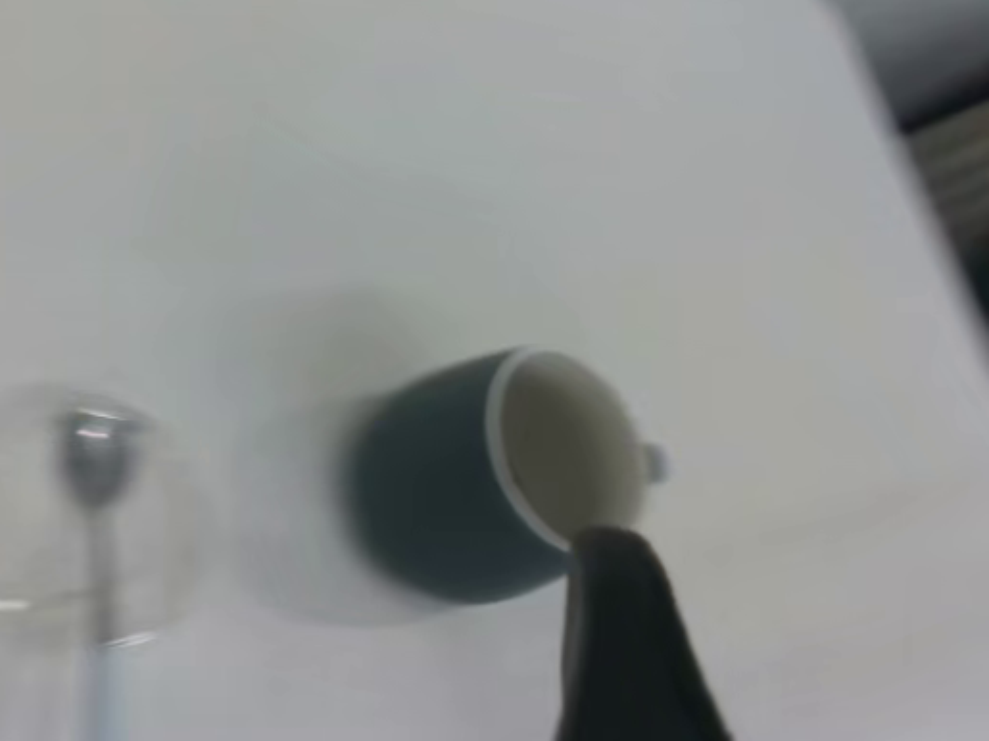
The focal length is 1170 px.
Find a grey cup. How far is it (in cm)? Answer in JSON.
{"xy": [463, 480], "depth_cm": 40.8}
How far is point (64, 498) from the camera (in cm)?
40.8
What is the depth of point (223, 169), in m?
0.493
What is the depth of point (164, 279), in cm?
45.9
